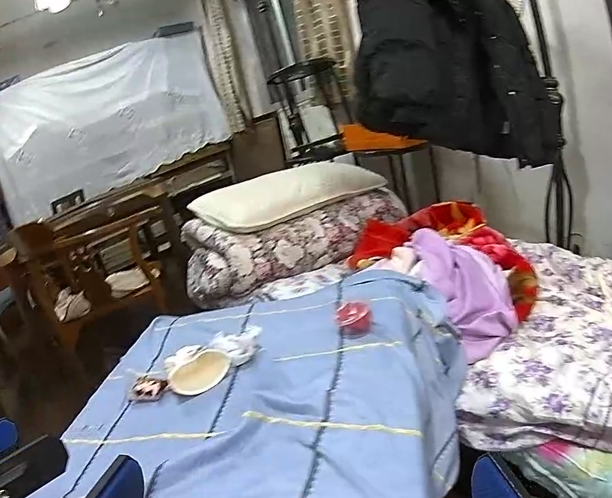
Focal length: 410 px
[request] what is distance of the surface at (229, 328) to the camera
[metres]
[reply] Approximately 0.678 metres.
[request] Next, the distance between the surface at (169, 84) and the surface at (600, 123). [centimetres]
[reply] I get 316.9 centimetres.
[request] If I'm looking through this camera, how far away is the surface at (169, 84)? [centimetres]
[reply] 323.7 centimetres.
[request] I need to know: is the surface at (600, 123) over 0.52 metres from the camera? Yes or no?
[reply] Yes
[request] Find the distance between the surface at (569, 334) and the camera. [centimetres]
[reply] 72.4 centimetres from the camera.
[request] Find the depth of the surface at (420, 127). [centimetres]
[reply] 98.9 centimetres, roughly.
